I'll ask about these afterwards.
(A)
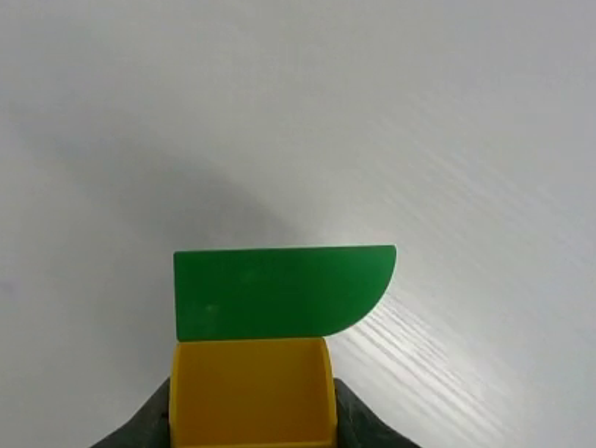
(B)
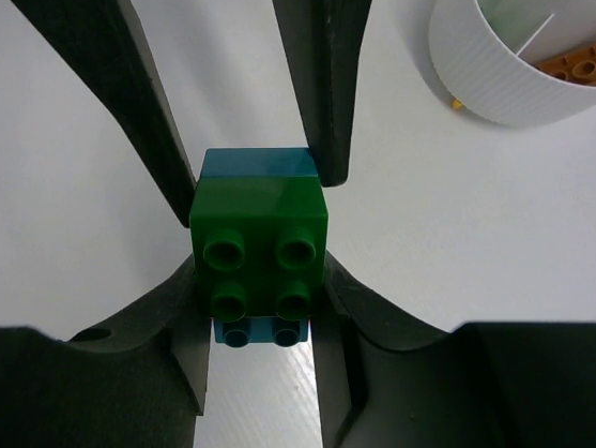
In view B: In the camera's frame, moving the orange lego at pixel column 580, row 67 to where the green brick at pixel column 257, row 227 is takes 21.5 cm to the left, 9.4 cm down and 18.2 cm back.
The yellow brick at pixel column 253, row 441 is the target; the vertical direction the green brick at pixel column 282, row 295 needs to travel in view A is down.
